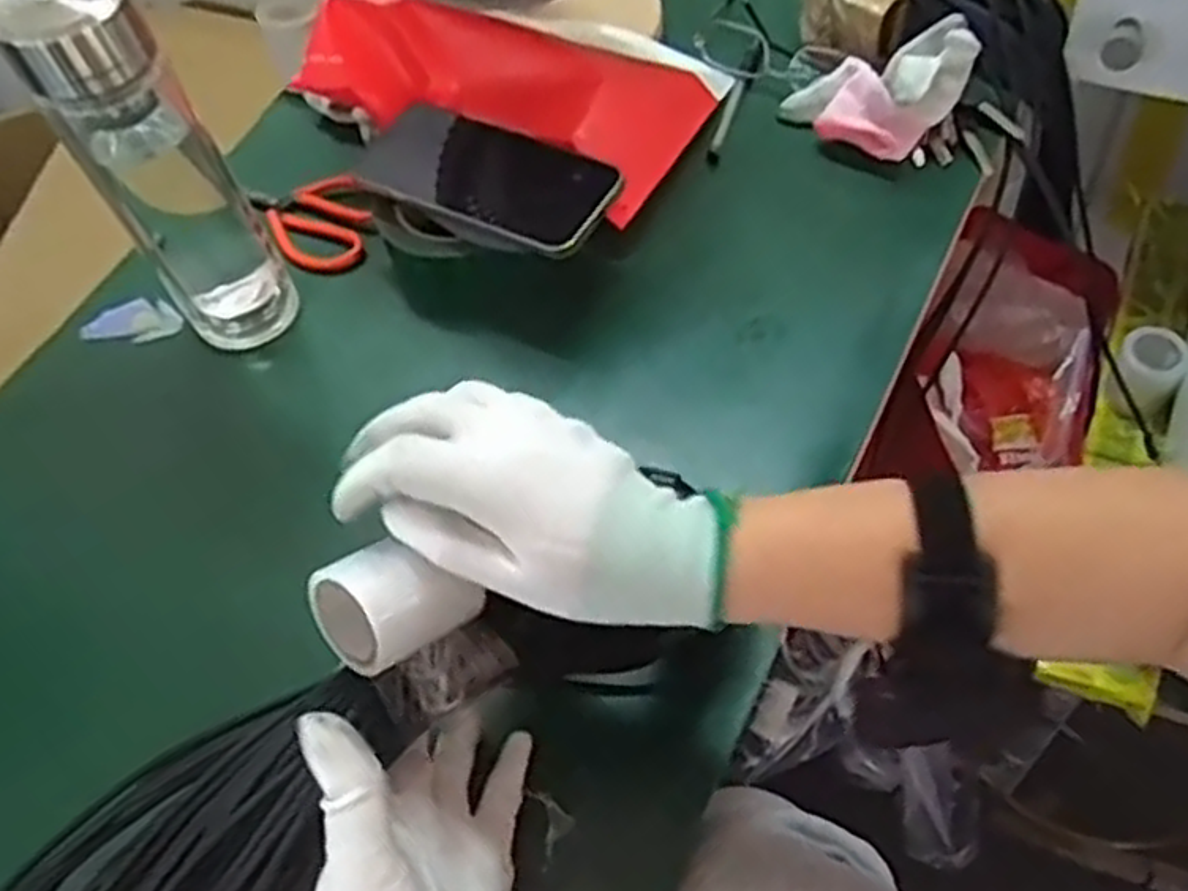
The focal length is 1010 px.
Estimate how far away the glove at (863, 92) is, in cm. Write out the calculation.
Edges: (817, 138), (974, 34)
True size ~ 12.6 cm
Size in pixels = sqrt((974 - 817)**2 + (138 - 34)**2) = 188 px
Distance = focal length * true size / size in pixels = 1010 * 12.6 / 188 = 67.7 cm
